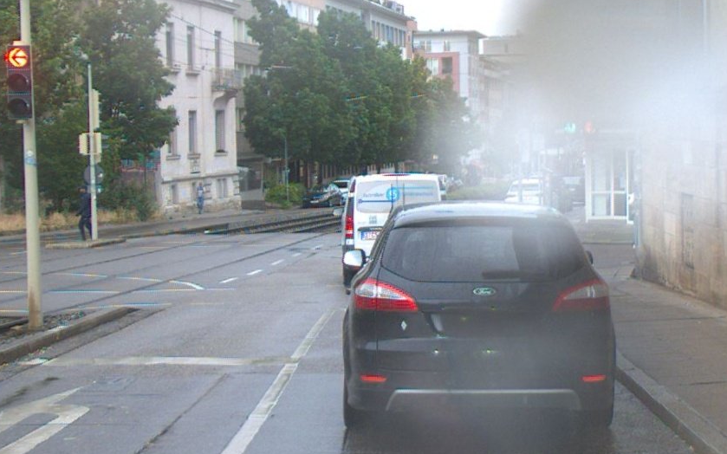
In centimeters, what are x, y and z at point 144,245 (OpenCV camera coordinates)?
(-633, 51, 4121)

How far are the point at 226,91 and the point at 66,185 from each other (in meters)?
22.3

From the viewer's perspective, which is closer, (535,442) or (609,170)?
(535,442)

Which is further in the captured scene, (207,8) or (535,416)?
(207,8)

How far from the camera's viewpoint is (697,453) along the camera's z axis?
329 inches

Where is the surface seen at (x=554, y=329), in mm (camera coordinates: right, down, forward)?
(1148, 590, 8367)

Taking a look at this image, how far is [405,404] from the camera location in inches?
331

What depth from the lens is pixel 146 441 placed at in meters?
9.13

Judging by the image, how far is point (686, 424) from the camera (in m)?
9.16

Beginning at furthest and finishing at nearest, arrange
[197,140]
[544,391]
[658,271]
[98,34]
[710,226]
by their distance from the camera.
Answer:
[197,140] > [98,34] > [658,271] > [710,226] > [544,391]

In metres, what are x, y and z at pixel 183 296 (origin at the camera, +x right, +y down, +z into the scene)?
(-2.82, 1.04, 22.33)

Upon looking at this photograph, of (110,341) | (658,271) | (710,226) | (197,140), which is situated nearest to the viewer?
(110,341)

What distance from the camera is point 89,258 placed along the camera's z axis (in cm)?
3526

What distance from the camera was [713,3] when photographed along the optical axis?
55.0 ft

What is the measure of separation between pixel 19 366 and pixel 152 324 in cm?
420

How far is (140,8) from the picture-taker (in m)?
63.6

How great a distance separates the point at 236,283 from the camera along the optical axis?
85.8 ft

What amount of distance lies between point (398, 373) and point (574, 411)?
108 centimetres

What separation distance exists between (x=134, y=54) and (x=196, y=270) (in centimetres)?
3233

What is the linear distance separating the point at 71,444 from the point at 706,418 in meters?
4.06

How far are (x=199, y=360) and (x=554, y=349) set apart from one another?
5.75 meters

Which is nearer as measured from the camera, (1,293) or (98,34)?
(1,293)

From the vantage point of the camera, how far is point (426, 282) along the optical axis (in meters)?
8.42
